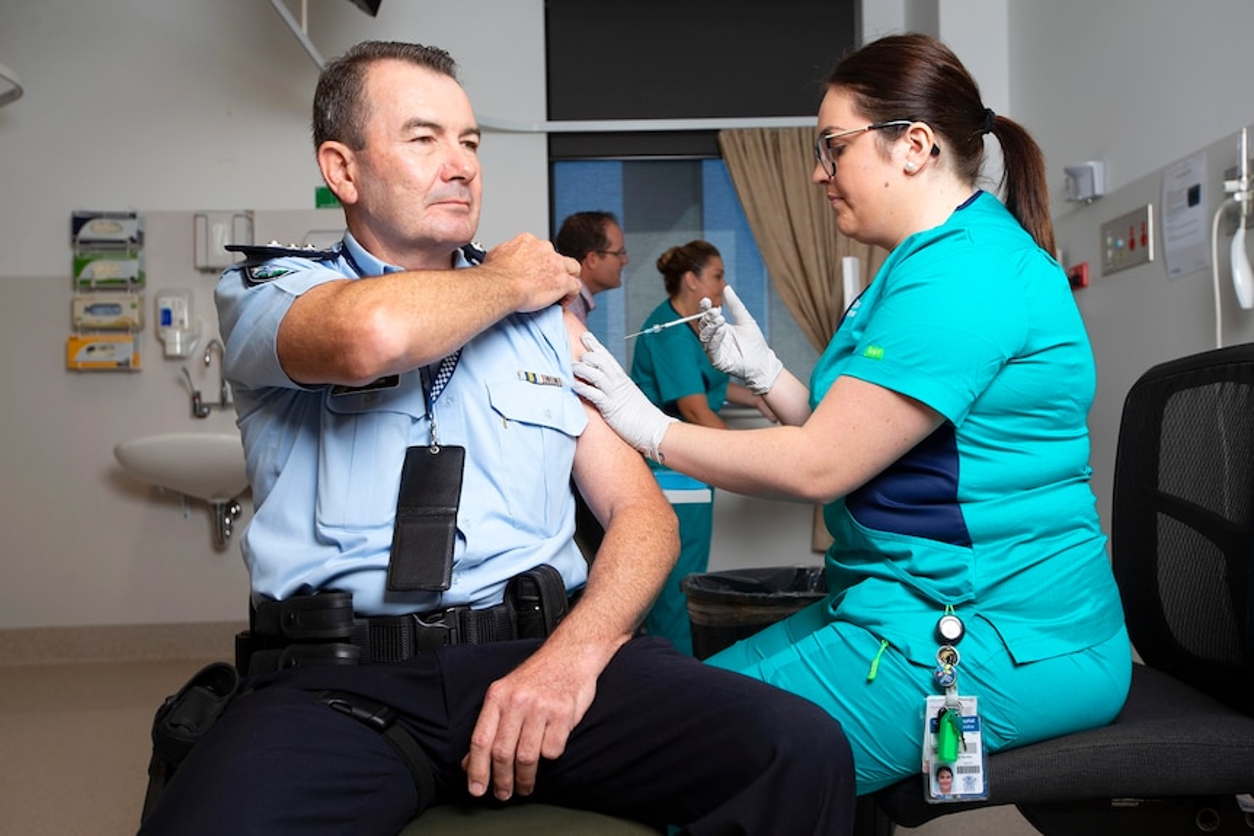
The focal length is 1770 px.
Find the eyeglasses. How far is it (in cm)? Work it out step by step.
Pixel: (840, 135)
Edges: (815, 157), (908, 119)
Apparent size = sqrt((908 - 815)**2 + (157 - 119)**2) = 100 px
Physical size ~ 13.6 cm
Distance = focal length * physical size / apparent size = 1770 * 13.6 / 100 = 240.7 cm
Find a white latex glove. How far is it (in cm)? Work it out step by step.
Pixel: (620, 399)
Edges: (581, 338), (661, 460)
Apparent size = sqrt((661 - 581)**2 + (460 - 338)**2) = 146 px
Physical size ~ 19.6 cm
Distance = focal length * physical size / apparent size = 1770 * 19.6 / 146 = 237.6 cm
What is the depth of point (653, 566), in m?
2.242
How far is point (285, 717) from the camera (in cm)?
190.5
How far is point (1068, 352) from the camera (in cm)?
217.9
